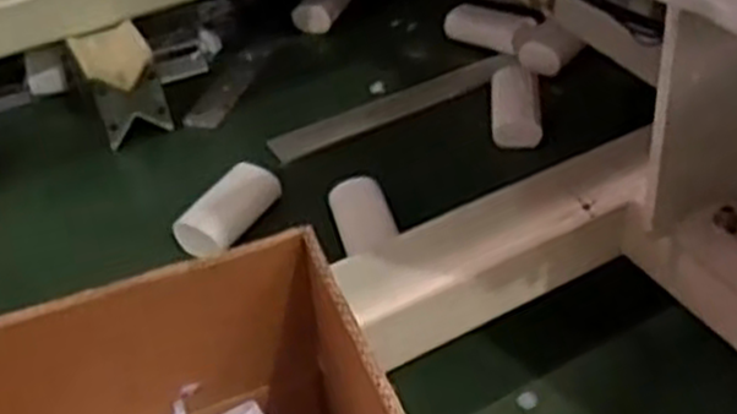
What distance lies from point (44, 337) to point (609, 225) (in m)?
0.517

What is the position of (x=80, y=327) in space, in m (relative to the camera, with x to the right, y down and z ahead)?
(-0.162, 0.069, 0.546)

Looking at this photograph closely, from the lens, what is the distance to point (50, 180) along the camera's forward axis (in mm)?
1287

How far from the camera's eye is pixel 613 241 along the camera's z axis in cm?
87.1

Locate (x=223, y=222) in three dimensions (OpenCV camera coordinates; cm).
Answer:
(-16.9, 1.8, 112.1)

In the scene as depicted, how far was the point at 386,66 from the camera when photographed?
1.452m

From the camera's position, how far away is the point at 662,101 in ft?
2.295

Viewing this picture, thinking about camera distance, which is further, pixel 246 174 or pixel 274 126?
pixel 274 126

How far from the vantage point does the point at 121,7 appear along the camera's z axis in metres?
1.333

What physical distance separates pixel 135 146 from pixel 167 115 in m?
0.061

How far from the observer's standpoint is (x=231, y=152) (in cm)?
134.0

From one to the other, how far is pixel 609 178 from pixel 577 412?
0.245 metres

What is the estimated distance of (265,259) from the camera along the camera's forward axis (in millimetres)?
561

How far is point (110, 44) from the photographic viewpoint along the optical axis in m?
1.339

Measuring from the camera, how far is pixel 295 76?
4.725 feet

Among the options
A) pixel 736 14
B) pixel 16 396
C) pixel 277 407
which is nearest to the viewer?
pixel 736 14

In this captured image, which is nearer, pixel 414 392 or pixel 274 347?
pixel 274 347

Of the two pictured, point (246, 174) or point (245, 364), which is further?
point (246, 174)

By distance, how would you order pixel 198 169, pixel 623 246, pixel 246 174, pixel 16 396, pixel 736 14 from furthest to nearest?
pixel 198 169 > pixel 246 174 > pixel 623 246 > pixel 16 396 > pixel 736 14

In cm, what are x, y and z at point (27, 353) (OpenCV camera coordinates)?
(-19.3, 8.3, 54.9)

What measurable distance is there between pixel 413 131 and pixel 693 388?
1.755ft

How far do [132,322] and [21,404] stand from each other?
89 mm

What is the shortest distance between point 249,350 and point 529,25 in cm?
93.1
